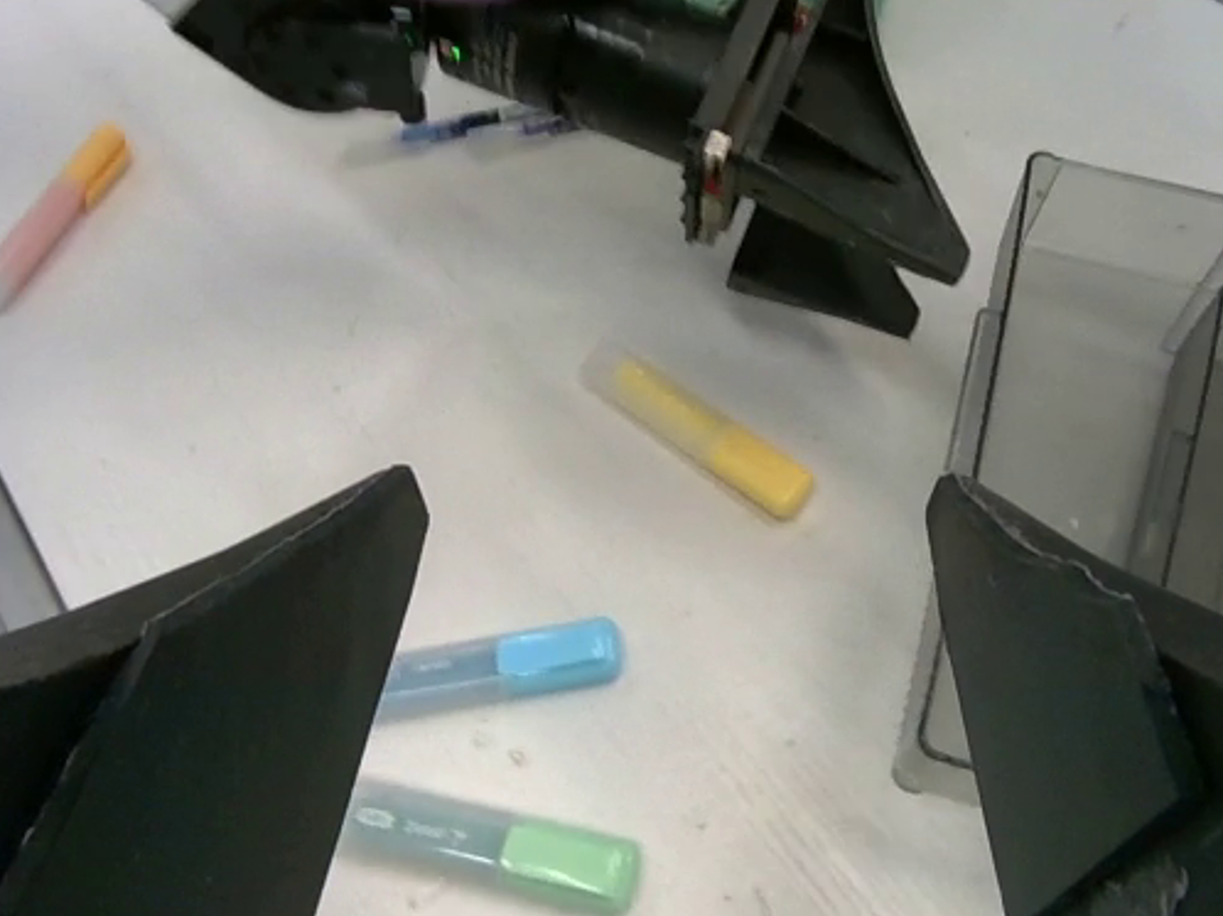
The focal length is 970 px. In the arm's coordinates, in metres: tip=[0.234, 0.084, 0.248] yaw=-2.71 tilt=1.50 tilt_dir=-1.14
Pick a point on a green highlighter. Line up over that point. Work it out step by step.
Green highlighter: at (548, 860)
Spot straight below the gripper: (678, 814)
Error right in the picture ≈ -0.045 m
Error up in the picture ≈ -0.016 m
Picture right, in the arm's axes = (cos(yaw), sin(yaw)) = (cos(-2.71), sin(-2.71)) = (-0.908, -0.418)
Picture up, in the arm's axes = (-sin(yaw), cos(yaw)) = (0.418, -0.908)
Move = error right × picture right + error up × picture up = -0.045 × (-0.908, -0.418) + (-0.016) × (0.418, -0.908) = (0.034, 0.033) m
Target = tip + move = (0.234, 0.084) + (0.034, 0.033) = (0.268, 0.117) m
Length of the move = √(0.034² + 0.033²) = 0.047 m
Lined up already (within 0.02 m)? 0.047 ≥ 0.02, so no
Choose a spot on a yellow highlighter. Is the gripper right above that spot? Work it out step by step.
Yellow highlighter: at (634, 386)
Spot straight below the gripper: (678, 814)
Error right in the picture ≈ -0.024 m
Error up in the picture ≈ 0.175 m
Picture right, in the arm's axes = (cos(yaw), sin(yaw)) = (cos(-2.71), sin(-2.71)) = (-0.908, -0.418)
Picture up, in the arm's axes = (-sin(yaw), cos(yaw)) = (0.418, -0.908)
Move = error right × picture right + error up × picture up = -0.024 × (-0.908, -0.418) + 0.175 × (0.418, -0.908) = (0.095, -0.149) m
Target = tip + move = (0.234, 0.084) + (0.095, -0.149) = (0.329, -0.065) m
Length of the move = √(0.095² + (-0.149)²) = 0.177 m
Lined up (within 0.02 m)? 0.177 ≥ 0.02, so no
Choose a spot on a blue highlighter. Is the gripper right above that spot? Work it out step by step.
Blue highlighter: at (570, 656)
Spot straight below the gripper: (678, 814)
Error right in the picture ≈ -0.041 m
Error up in the picture ≈ 0.052 m
Picture right, in the arm's axes = (cos(yaw), sin(yaw)) = (cos(-2.71), sin(-2.71)) = (-0.908, -0.418)
Picture up, in the arm's axes = (-sin(yaw), cos(yaw)) = (0.418, -0.908)
Move = error right × picture right + error up × picture up = -0.041 × (-0.908, -0.418) + 0.052 × (0.418, -0.908) = (0.059, -0.030) m
Target = tip + move = (0.234, 0.084) + (0.059, -0.030) = (0.293, 0.054) m
Length of the move = √(0.059² + (-0.030)²) = 0.066 m
Lined up (within 0.02 m)? 0.066 ≥ 0.02, so no
